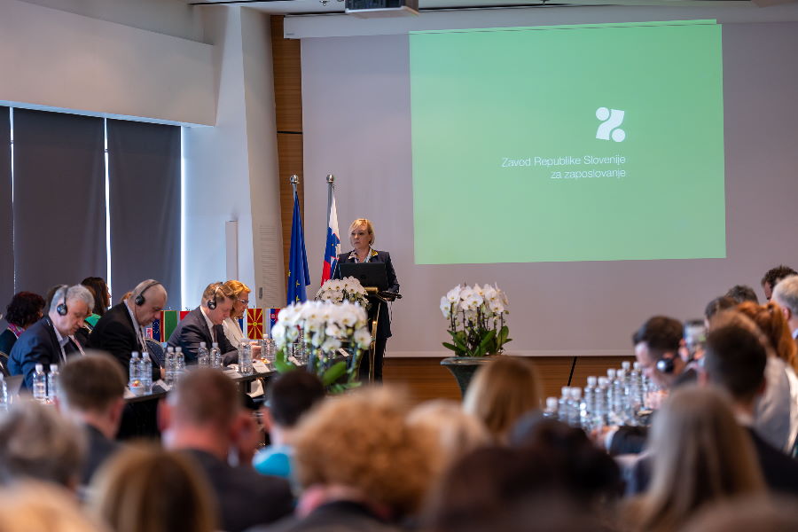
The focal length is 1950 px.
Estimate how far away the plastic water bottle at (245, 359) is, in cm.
1270.7
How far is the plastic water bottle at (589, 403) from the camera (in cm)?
858.4
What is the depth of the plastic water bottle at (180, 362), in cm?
1188.5
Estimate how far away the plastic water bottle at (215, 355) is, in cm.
1271.4
